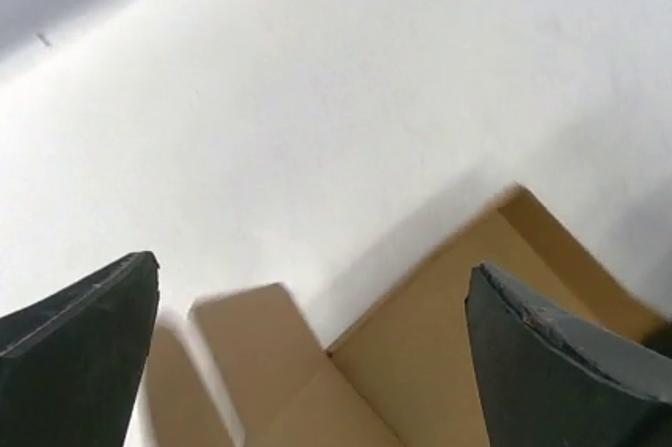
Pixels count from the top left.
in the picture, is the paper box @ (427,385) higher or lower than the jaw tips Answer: lower
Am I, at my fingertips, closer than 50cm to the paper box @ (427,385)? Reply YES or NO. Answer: YES
